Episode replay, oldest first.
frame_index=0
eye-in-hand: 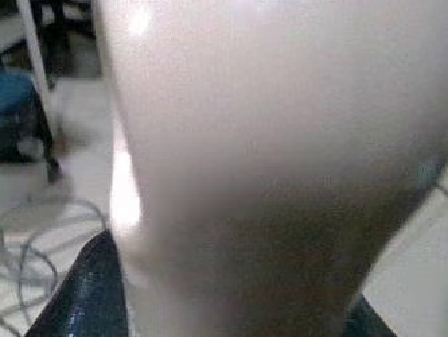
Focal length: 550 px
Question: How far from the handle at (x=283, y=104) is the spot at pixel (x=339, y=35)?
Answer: 0.9 centimetres

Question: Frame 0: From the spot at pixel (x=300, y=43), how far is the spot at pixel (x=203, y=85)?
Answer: 1.0 centimetres

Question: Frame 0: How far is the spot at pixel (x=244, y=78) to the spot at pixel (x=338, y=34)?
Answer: 1.1 centimetres

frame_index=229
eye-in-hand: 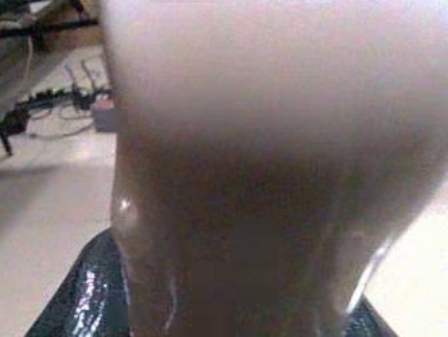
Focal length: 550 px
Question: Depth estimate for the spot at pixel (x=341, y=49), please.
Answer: 5.7 centimetres

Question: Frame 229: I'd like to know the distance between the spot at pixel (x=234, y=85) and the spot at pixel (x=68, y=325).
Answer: 3.4 centimetres

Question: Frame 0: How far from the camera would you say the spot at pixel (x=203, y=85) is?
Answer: 5.7 centimetres

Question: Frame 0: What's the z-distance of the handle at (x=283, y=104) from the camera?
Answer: 5.7 centimetres

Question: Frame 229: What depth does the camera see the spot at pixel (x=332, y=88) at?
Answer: 5.6 centimetres

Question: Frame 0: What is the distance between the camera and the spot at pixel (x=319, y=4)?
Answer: 5.8 centimetres

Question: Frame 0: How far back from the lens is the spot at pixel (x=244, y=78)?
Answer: 5.7 centimetres

